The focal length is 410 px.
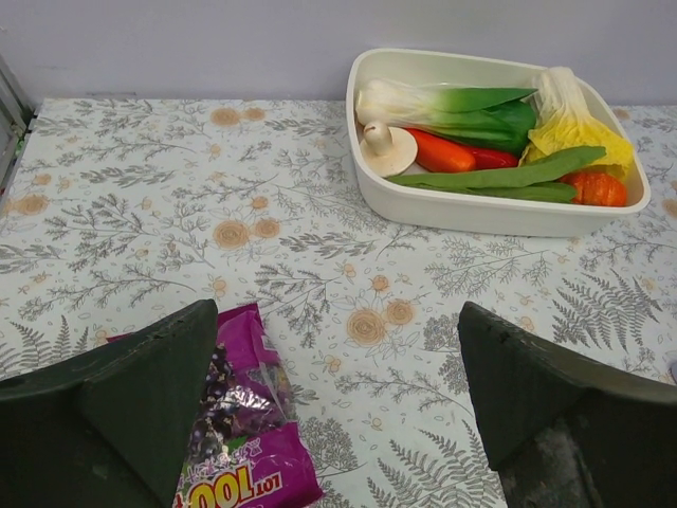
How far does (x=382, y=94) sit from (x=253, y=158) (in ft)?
0.601

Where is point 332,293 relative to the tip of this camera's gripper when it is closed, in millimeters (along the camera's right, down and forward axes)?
(-6, 19, 290)

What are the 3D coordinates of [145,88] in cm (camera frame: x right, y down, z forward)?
(-26.9, -23.4, 56.5)

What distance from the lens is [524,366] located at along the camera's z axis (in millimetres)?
96

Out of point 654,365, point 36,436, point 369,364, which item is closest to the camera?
point 36,436

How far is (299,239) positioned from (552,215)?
28.4 centimetres

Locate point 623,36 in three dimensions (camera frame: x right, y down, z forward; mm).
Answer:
(421, -328, 606)

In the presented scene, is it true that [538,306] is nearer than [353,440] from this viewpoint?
No

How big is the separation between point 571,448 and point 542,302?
43.1cm

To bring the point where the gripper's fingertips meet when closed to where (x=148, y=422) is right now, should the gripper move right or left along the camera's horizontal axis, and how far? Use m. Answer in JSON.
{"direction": "left", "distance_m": 0.043}

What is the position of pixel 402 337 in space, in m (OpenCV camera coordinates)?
(0.064, 0.081, 0.421)

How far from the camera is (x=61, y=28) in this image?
486mm

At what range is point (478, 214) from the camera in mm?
458

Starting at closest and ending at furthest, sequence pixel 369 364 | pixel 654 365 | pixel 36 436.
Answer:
pixel 36 436, pixel 369 364, pixel 654 365

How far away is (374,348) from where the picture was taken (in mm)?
411

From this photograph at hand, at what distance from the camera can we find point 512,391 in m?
0.102

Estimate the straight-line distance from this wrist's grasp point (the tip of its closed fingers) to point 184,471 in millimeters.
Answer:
197

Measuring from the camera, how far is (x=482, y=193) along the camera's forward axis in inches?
18.22

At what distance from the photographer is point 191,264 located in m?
0.438

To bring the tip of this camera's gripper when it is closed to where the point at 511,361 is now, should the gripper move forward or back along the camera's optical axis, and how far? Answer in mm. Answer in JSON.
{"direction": "back", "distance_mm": 47}

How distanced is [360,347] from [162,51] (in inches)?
17.71

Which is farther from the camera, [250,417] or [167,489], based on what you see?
[250,417]

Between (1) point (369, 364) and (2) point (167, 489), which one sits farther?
(1) point (369, 364)

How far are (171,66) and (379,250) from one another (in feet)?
1.218

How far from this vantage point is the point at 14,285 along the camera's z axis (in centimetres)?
40.2

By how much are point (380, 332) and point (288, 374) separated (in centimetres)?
10.1

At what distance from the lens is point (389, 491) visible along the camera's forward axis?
342 mm
